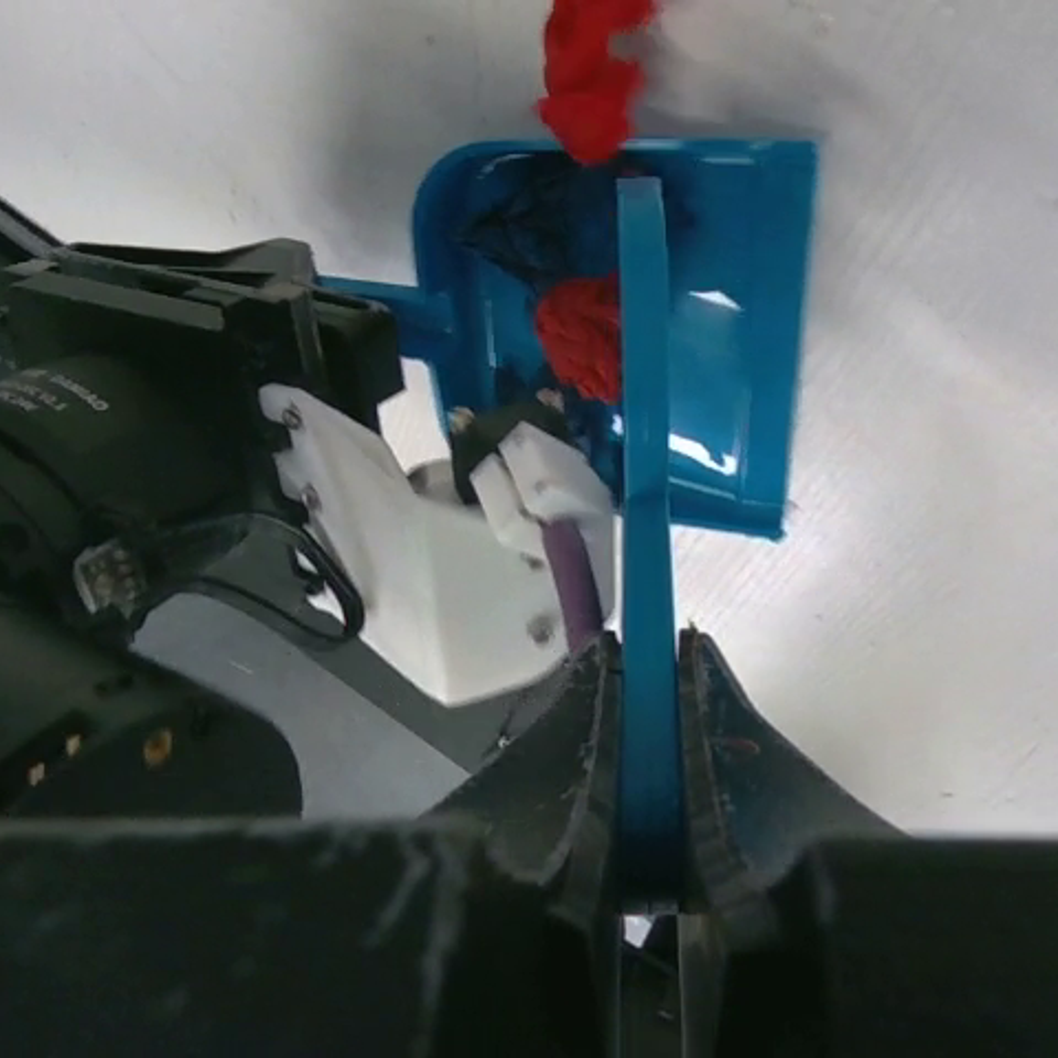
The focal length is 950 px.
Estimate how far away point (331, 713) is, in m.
0.54
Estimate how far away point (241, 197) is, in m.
0.34
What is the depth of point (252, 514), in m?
0.22
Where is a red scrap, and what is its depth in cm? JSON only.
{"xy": [594, 82], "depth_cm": 24.5}
